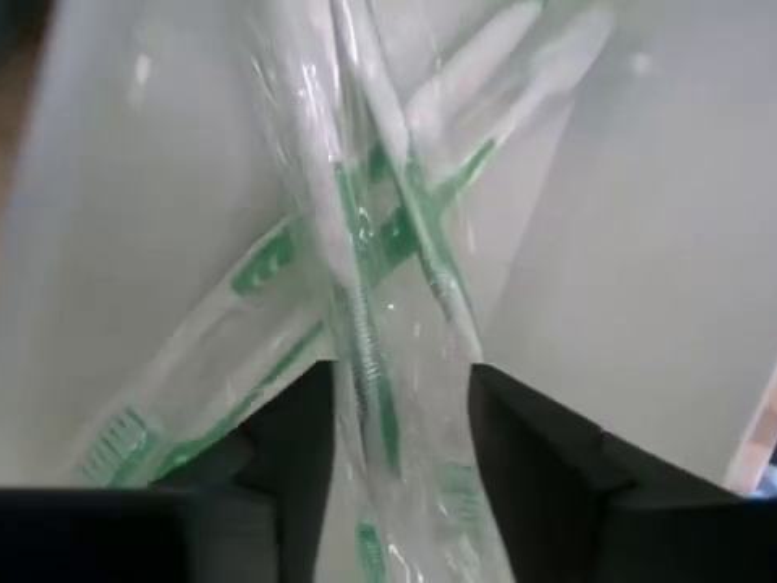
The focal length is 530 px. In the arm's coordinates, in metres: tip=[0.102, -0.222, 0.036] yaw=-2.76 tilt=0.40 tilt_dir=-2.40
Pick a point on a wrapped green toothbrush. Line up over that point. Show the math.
Wrapped green toothbrush: pixel (363, 324)
Where the gripper would land: (358, 345)
Offset right in the picture ~ 0.001 m
Offset up in the picture ~ 0.005 m
Picture right, in the arm's axes = (cos(yaw), sin(yaw)) = (cos(-2.76), sin(-2.76)) = (-0.928, -0.372)
Picture up, in the arm's axes = (-sin(yaw), cos(yaw)) = (0.372, -0.928)
Move = offset right * picture right + offset up * picture up = 0.001 * (-0.928, -0.372) + 0.005 * (0.372, -0.928) = (0.001, -0.005) m
Goal = tip + move = (0.102, -0.222) + (0.001, -0.005) = (0.103, -0.227) m
Length of the move = sqrt(0.001**2 + (-0.005)**2) = 0.005 m
Already lined up (within 0.02 m)? 0.005 < 0.02, so yes
